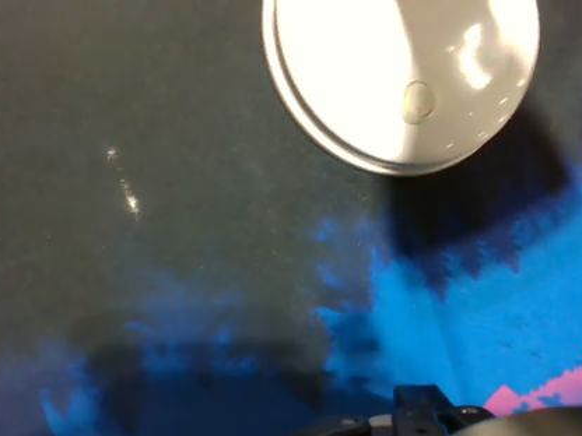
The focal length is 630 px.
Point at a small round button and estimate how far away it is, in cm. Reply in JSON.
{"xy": [417, 95], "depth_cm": 30.2}
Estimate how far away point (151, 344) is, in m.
0.294
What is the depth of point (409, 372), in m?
0.333
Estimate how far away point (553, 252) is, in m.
0.360
